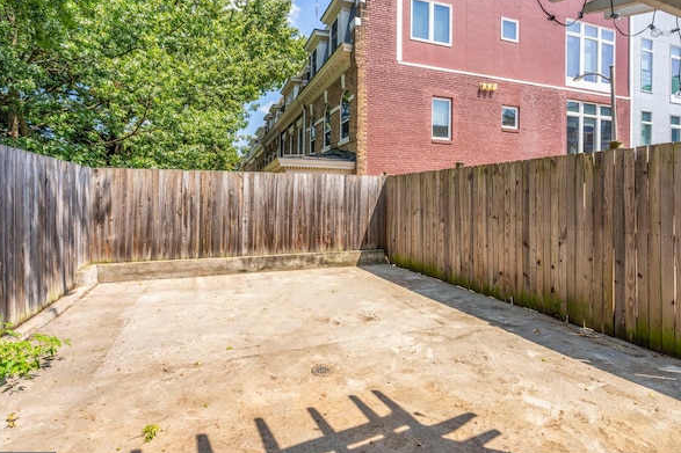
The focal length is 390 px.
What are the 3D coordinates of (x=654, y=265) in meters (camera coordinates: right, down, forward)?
(3.01, 0.38, 3.65)

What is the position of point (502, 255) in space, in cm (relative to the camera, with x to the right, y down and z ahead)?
(242, 43, 571)

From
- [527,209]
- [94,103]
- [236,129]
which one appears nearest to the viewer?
[527,209]

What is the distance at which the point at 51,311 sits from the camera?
4.88m

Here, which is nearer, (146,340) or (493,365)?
(493,365)

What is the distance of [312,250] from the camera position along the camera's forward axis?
8.75 m

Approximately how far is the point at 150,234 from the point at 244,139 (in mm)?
8839

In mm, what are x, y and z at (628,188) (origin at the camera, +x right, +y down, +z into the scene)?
(2943, -391, 3917)

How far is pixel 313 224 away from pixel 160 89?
17.9 ft

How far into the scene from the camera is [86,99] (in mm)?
9884

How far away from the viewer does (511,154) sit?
44.5 feet

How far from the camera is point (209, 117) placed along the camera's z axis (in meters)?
11.9

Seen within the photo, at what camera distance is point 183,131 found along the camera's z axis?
10.9 meters

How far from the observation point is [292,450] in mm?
2218

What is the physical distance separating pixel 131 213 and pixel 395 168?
7565 mm

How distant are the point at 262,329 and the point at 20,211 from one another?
9.95 ft

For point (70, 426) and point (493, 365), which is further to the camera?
point (493, 365)

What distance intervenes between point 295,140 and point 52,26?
39.6 ft

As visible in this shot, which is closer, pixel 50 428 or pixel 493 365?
pixel 50 428

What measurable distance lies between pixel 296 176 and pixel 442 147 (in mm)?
6191

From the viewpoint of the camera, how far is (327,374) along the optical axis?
3.20 metres

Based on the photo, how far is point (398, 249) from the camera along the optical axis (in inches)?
345

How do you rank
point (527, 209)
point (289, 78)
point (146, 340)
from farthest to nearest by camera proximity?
point (289, 78), point (527, 209), point (146, 340)
